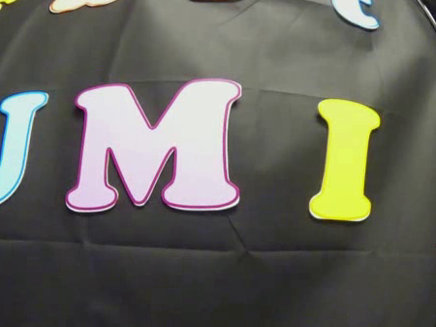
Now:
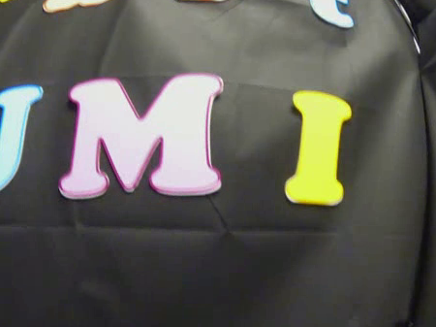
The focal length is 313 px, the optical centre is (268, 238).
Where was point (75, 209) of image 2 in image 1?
[82, 223]
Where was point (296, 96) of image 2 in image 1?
[322, 103]
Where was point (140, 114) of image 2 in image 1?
[151, 122]
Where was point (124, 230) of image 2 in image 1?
[134, 247]
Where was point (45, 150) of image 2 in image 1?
[50, 161]
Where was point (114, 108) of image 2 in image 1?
[124, 115]
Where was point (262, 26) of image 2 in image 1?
[281, 28]
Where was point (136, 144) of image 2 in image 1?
[147, 154]
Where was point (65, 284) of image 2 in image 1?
[73, 302]
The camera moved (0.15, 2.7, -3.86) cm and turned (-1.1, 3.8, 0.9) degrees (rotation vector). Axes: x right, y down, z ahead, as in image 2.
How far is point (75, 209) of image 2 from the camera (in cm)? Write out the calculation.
Same point in image 1: (82, 223)
Lens distortion: too large to triangulate
Depth ≈ 46.5 cm
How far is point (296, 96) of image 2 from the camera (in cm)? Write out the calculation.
Same point in image 1: (322, 103)
Lens distortion: too large to triangulate
Depth ≈ 55.3 cm
